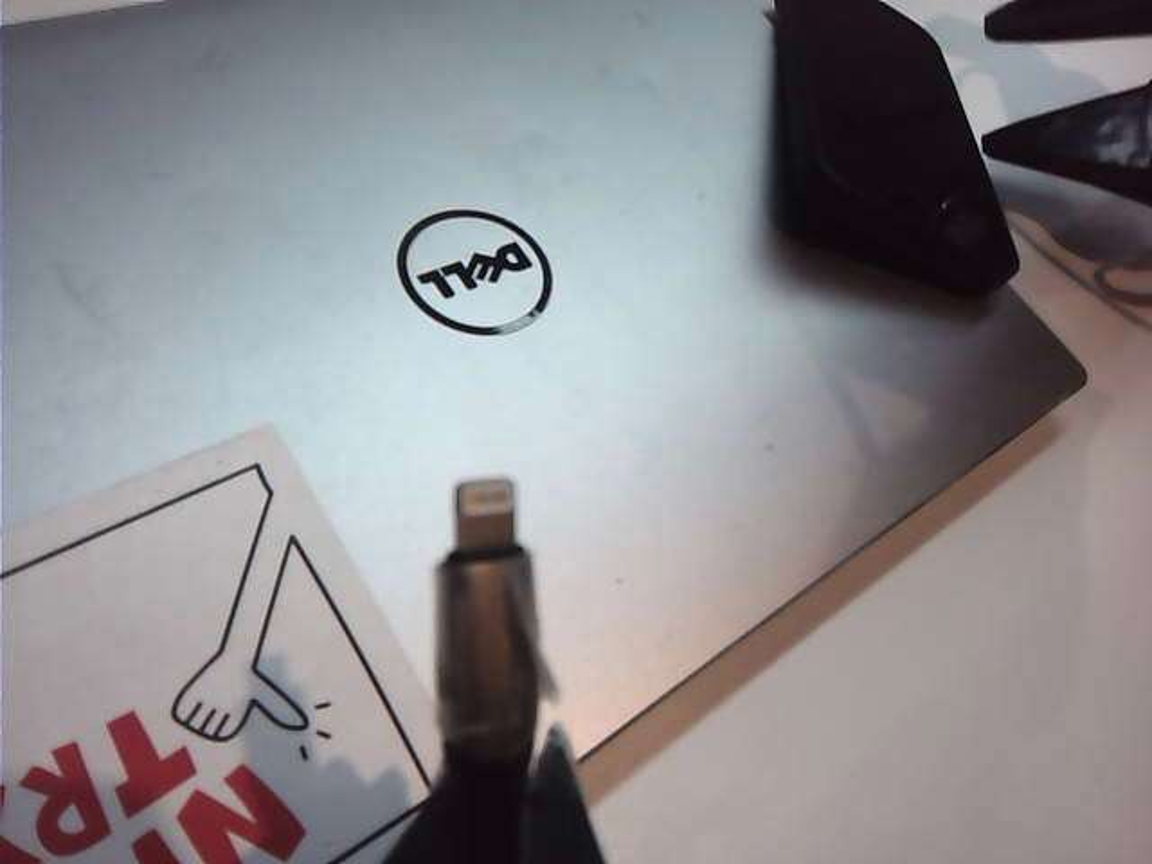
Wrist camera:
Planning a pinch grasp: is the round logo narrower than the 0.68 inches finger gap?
no

